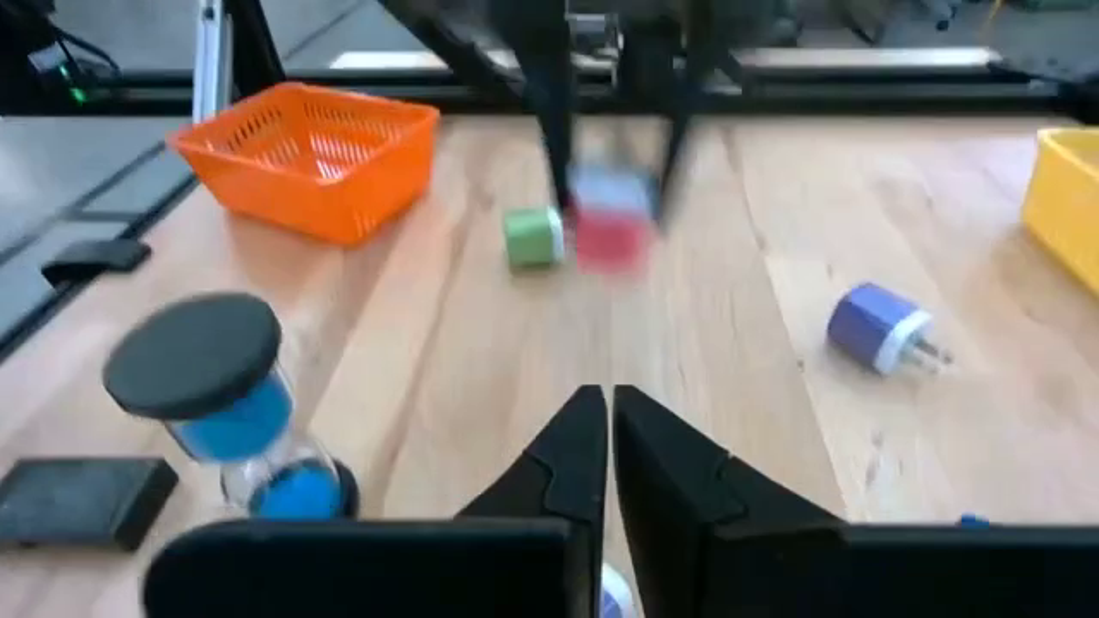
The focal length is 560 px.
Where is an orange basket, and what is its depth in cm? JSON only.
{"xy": [311, 157], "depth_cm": 45.6}
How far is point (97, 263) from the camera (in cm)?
34.9
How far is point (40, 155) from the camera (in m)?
2.23
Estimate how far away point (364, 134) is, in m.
0.43
